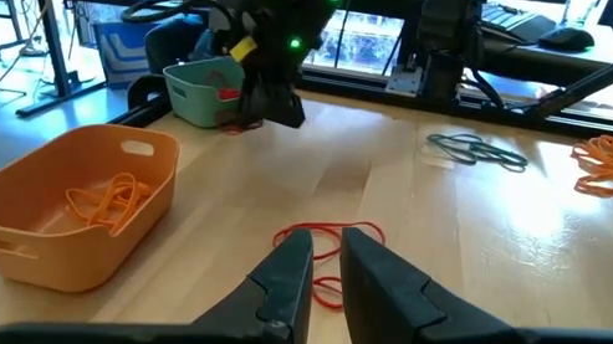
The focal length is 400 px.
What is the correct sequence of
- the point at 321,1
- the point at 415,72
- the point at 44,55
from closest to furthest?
1. the point at 321,1
2. the point at 415,72
3. the point at 44,55

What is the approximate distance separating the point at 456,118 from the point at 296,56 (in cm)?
31.6

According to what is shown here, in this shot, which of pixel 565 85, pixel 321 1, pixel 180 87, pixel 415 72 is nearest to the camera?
pixel 321 1

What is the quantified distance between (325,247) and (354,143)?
210mm

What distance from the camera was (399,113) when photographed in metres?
0.620

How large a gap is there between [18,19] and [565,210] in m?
3.916

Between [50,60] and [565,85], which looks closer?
[565,85]

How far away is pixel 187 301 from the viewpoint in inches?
10.53

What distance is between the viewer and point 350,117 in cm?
59.2

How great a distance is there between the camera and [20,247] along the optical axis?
23.3 centimetres

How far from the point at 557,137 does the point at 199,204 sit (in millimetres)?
516

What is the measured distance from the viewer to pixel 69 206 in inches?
13.07

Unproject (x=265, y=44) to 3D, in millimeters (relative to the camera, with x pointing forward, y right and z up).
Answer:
(407, -42, 130)

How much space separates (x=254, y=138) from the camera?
0.500 meters

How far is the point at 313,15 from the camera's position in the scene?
39.7cm

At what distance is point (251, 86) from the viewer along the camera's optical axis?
1.437ft

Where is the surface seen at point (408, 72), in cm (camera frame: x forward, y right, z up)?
(72.0, 17.8, 17.5)

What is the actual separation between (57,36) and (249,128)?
8.199 feet

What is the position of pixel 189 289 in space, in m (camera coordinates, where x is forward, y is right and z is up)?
(0.276, -0.082, -0.083)

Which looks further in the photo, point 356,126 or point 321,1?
point 356,126

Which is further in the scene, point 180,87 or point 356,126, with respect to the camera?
point 356,126

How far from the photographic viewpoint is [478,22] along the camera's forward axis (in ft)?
1.899

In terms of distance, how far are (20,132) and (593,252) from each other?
8.386 ft
